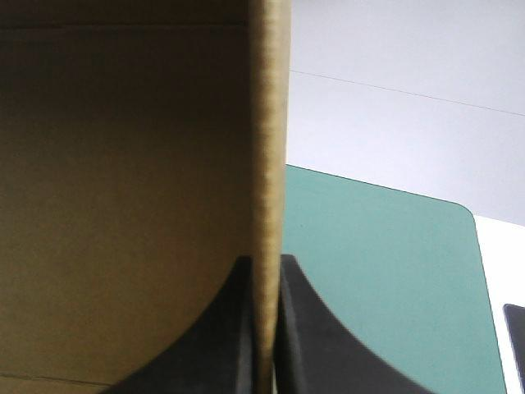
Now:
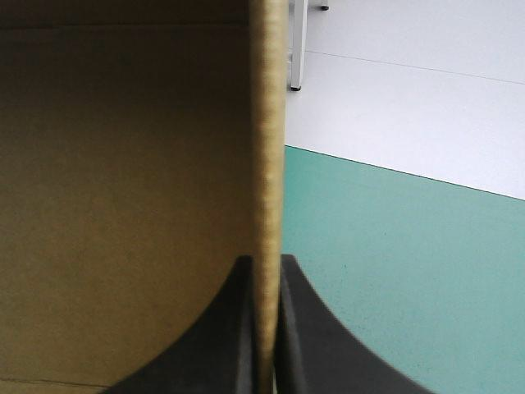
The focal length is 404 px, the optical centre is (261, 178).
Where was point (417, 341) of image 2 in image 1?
hidden
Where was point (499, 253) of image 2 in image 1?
[388, 235]
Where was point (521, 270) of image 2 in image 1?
[406, 249]
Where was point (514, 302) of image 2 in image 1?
[400, 275]
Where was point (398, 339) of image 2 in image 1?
hidden
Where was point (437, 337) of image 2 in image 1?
[339, 309]
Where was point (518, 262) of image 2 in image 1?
[404, 242]
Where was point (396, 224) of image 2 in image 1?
[305, 215]
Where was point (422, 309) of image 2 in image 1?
[327, 286]
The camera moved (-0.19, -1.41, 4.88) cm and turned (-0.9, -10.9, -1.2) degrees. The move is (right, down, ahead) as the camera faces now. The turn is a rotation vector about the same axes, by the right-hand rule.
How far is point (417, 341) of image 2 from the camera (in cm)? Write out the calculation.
Match in image 1: hidden, so can't triangulate
Depth by eye ≈ 51.3 cm
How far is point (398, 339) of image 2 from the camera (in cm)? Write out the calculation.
Match in image 1: hidden, so can't triangulate
Depth by eye ≈ 51.5 cm
